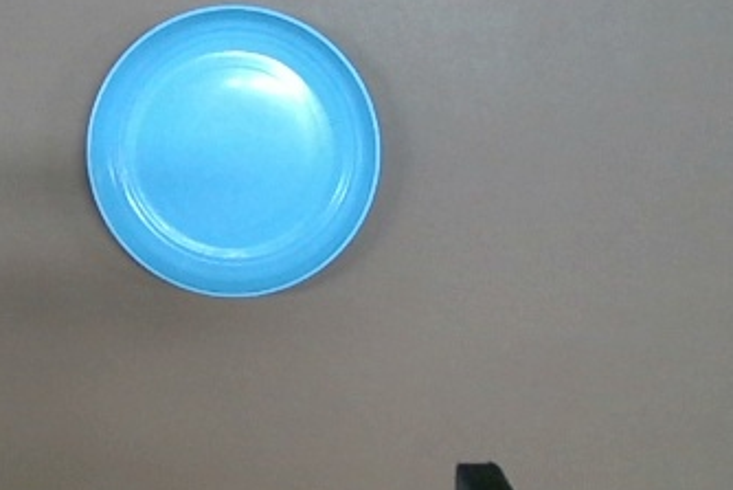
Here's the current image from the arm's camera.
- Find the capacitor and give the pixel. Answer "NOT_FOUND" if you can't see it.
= NOT_FOUND
- I'm wondering whether the blue plate seen at x=231, y=150 is less wide than 10 centimetres. Answer "NOT_FOUND" if you can't see it.
= no
